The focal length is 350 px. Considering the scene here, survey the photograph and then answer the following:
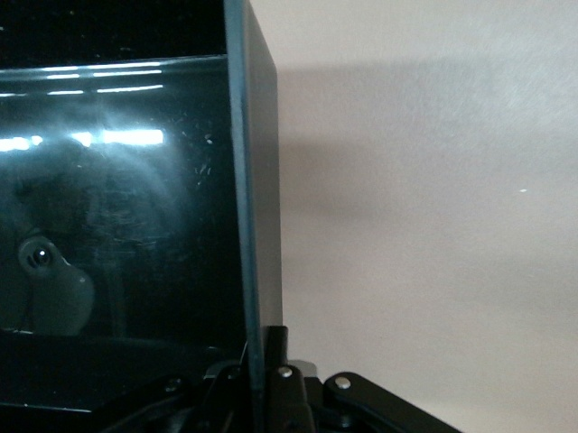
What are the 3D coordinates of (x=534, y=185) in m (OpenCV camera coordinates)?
(0.161, -0.022, 0.229)

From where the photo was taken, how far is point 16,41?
0.17m

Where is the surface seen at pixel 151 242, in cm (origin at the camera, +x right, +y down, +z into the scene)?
(-9.4, 1.6, 23.4)

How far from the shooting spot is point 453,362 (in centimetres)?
27.3

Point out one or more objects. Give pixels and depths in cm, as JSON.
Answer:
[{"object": "box", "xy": [256, 208], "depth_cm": 10.7}]

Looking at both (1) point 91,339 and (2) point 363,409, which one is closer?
(2) point 363,409

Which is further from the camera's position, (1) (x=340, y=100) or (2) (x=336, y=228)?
(2) (x=336, y=228)

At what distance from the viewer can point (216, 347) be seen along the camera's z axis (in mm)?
242

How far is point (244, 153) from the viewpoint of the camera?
0.311 feet

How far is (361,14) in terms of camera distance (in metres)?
0.22

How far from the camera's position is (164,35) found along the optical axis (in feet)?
0.53

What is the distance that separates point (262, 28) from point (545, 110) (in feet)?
0.62

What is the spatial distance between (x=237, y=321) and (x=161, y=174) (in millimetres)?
109

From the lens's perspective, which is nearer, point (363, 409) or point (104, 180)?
point (363, 409)

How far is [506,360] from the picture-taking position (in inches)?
10.41

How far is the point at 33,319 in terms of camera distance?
0.26 m

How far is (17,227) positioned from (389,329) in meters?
0.29

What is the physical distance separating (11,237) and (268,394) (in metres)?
0.24
